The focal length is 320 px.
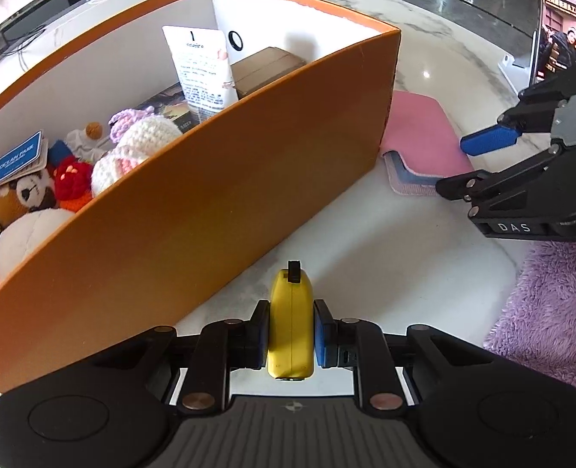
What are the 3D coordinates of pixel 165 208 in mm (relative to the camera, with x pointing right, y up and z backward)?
(-48, 10, -118)

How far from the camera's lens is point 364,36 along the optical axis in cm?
16.2

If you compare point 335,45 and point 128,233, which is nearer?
point 128,233

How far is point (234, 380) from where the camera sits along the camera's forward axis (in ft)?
0.560

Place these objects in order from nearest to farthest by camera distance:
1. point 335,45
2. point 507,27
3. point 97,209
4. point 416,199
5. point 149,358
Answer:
1. point 149,358
2. point 97,209
3. point 335,45
4. point 416,199
5. point 507,27

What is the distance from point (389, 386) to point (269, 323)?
0.074 meters

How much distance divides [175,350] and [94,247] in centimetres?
5.1

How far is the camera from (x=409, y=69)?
313mm

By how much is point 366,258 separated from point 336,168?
0.061 meters

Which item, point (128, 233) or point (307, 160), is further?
point (307, 160)

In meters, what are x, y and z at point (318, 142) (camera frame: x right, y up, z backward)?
(0.016, 0.048, -0.162)

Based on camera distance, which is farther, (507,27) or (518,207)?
(507,27)

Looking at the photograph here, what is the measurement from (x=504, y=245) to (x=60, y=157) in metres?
0.357

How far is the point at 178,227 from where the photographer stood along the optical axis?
13.1 cm

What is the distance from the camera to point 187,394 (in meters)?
0.061

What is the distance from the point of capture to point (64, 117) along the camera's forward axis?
8.93 inches

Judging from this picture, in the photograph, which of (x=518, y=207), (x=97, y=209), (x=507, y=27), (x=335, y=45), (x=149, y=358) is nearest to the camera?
(x=149, y=358)

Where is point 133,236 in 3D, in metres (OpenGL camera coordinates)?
(-0.061, -0.001, -0.115)

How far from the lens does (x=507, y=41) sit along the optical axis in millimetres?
1188

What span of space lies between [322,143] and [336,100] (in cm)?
2.6

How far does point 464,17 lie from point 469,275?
1907 mm

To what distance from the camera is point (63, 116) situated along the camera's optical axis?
8.88 inches

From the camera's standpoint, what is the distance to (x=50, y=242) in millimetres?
88
